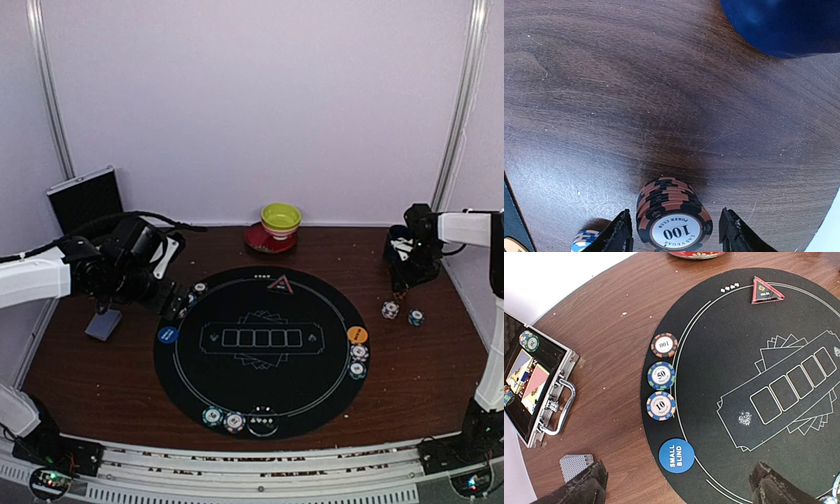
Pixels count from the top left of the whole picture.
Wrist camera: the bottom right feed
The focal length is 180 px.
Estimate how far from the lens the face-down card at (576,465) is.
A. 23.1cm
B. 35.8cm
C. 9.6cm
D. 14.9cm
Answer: A
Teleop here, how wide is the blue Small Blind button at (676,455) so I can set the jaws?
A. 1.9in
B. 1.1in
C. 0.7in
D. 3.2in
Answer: A
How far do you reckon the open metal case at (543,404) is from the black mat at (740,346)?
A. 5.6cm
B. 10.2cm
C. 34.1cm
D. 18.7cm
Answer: C
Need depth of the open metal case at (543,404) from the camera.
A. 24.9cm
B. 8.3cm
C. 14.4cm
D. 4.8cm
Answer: A
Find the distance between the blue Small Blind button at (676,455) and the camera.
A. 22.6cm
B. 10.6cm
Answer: A
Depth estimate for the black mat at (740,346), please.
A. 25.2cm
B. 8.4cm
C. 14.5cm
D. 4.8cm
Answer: A
